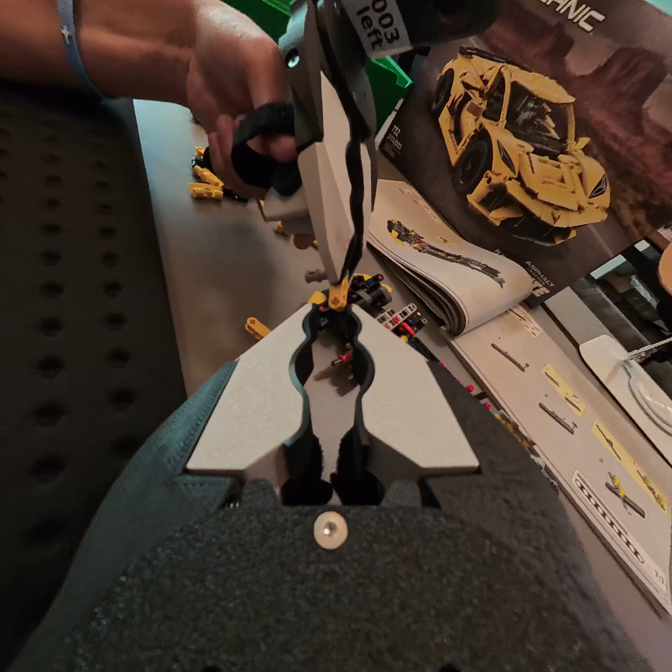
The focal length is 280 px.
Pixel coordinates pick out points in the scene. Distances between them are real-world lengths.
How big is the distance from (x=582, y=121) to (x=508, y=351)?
278 mm

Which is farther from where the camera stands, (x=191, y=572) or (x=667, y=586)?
(x=667, y=586)

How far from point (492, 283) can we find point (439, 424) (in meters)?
0.30

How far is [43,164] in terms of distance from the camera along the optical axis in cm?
17.4

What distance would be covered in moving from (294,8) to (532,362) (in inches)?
14.37

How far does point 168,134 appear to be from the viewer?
0.28 m

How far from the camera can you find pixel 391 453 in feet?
0.22

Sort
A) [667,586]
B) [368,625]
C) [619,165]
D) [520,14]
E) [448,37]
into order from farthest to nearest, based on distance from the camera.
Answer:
1. [520,14]
2. [619,165]
3. [667,586]
4. [448,37]
5. [368,625]

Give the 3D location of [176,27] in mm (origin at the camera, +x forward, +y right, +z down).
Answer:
(179, -101, -196)

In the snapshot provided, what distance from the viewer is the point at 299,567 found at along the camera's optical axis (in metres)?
0.04

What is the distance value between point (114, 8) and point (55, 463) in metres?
0.26

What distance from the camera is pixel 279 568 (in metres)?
0.04

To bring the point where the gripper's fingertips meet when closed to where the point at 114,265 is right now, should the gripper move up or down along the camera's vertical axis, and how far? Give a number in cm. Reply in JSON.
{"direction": "up", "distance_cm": 2.5}

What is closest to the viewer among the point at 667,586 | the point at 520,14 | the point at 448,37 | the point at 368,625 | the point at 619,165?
the point at 368,625

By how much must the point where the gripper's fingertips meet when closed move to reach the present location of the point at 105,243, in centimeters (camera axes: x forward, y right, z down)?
(1.2, -13.3, -3.8)

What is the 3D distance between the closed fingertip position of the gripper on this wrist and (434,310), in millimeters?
170

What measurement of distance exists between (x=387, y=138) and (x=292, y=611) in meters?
0.60

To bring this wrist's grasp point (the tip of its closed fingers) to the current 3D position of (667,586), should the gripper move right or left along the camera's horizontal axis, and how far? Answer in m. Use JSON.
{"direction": "right", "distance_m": 0.268}

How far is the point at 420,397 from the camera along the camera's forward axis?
81 millimetres

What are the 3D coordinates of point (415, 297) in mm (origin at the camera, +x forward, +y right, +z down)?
(307, 87, -42)

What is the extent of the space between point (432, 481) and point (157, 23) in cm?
29.1

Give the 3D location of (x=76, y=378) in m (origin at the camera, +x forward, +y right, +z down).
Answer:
(0.123, -0.113, 0.018)

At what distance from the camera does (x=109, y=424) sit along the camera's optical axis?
4.71 inches

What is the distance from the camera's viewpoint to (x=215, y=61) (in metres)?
0.17

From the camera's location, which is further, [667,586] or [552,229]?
[552,229]

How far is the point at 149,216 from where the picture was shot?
0.652 ft

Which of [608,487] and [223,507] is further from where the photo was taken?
[608,487]
